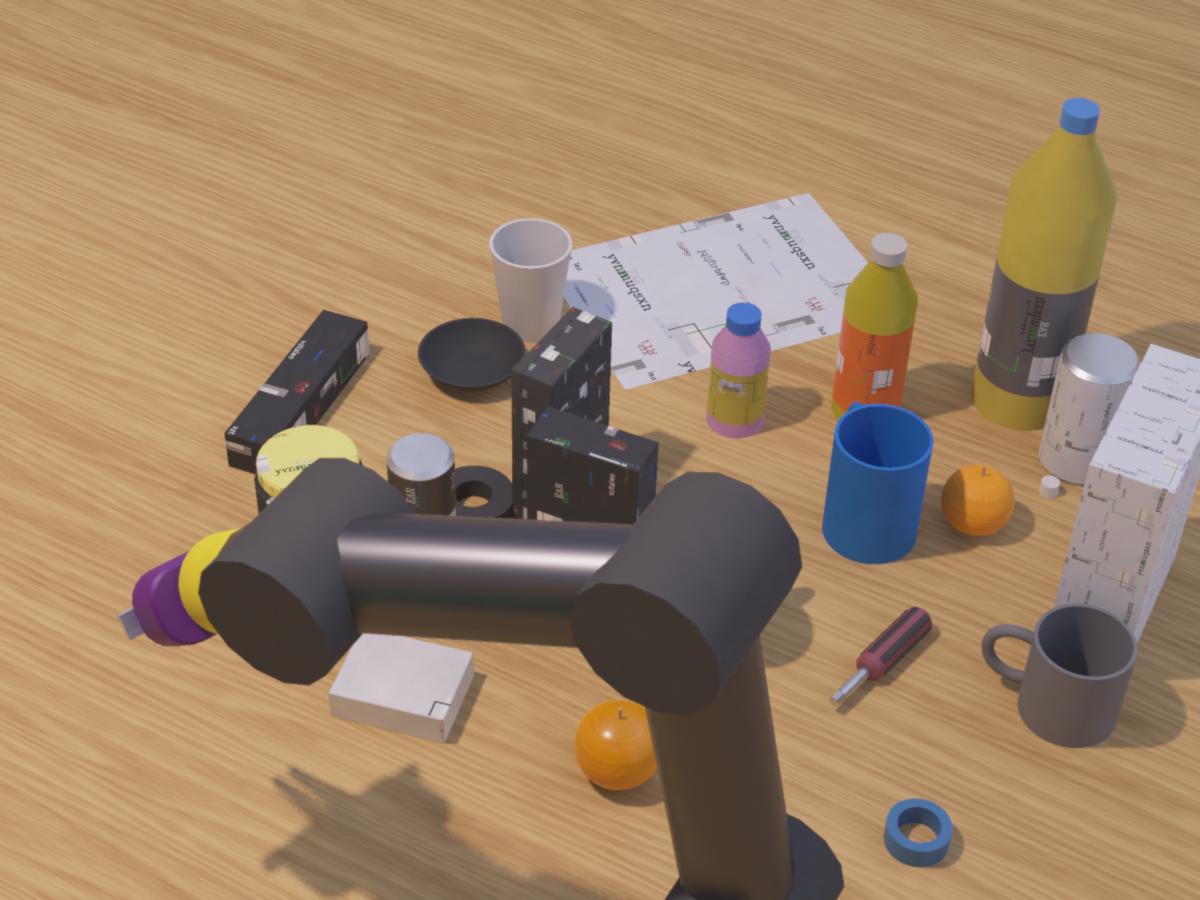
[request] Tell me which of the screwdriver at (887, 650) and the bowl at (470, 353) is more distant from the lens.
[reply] the bowl
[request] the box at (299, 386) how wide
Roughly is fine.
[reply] 6cm
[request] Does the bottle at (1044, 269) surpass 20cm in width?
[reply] no
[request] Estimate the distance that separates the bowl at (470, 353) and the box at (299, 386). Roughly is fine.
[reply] 17cm
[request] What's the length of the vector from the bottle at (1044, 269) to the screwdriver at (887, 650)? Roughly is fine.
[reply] 36cm
